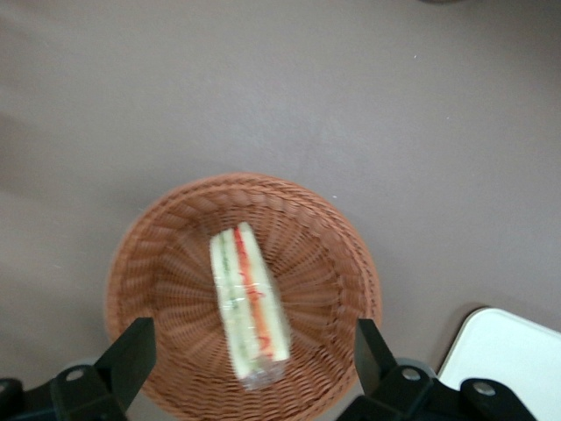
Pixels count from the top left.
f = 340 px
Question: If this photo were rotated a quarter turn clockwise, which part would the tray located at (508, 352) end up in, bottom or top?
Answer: bottom

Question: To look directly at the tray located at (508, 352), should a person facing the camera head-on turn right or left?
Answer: left

